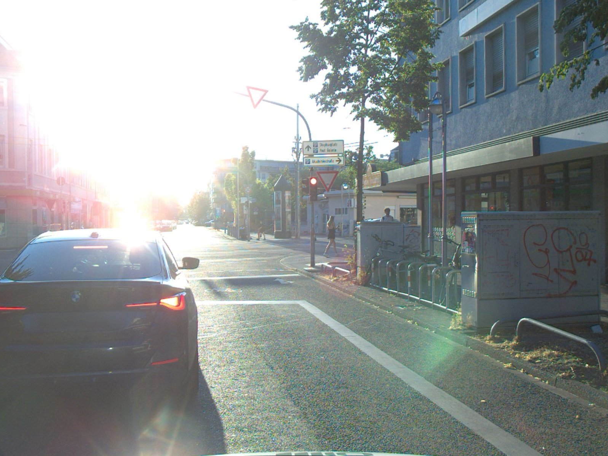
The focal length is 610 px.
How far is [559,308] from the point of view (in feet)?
29.9

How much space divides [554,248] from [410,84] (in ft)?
27.5

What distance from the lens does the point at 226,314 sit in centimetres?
1063

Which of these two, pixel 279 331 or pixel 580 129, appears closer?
pixel 279 331

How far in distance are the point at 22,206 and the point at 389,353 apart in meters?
38.2

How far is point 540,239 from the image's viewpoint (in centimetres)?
907

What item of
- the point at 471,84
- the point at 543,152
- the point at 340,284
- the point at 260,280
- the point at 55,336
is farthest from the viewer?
the point at 471,84

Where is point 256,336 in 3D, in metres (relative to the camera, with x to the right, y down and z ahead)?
(-0.66, 1.44, 8.48)

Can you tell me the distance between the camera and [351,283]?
15696 millimetres

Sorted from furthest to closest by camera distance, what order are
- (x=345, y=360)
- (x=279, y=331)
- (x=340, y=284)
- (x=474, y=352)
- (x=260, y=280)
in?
(x=260, y=280), (x=340, y=284), (x=279, y=331), (x=474, y=352), (x=345, y=360)

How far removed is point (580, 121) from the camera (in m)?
14.4

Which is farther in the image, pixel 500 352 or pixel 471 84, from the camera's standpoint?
pixel 471 84

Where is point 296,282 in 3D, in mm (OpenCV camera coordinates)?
(-212, 1396, 16494)

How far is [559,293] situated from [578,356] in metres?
2.59

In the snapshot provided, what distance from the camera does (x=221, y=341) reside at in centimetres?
801

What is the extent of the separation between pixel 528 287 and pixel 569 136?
183 inches

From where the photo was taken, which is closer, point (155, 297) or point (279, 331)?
point (155, 297)

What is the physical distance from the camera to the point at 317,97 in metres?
16.1

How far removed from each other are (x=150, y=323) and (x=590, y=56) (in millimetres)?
5503

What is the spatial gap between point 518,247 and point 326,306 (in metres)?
4.04

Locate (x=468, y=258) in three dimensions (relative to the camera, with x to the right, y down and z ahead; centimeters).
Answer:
(246, 44, 922)

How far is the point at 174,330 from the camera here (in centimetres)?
468

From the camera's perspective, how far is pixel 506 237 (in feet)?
29.3
